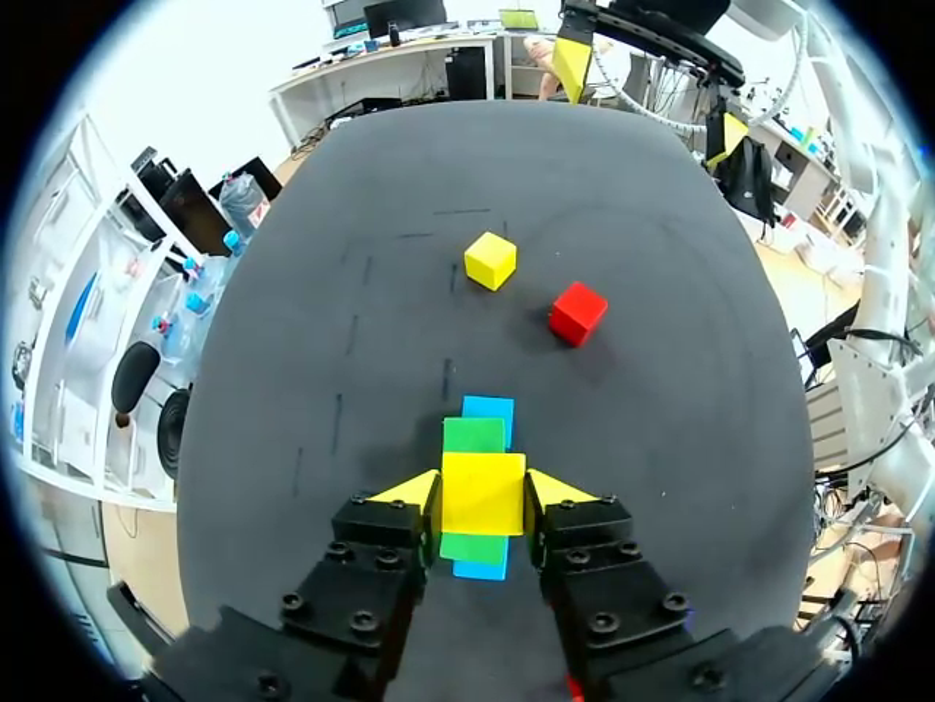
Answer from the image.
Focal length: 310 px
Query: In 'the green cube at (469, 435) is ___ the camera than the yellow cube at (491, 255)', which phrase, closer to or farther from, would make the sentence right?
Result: closer to
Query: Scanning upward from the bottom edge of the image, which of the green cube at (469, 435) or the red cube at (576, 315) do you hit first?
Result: the green cube
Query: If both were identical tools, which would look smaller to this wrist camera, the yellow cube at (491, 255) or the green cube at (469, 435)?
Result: the yellow cube
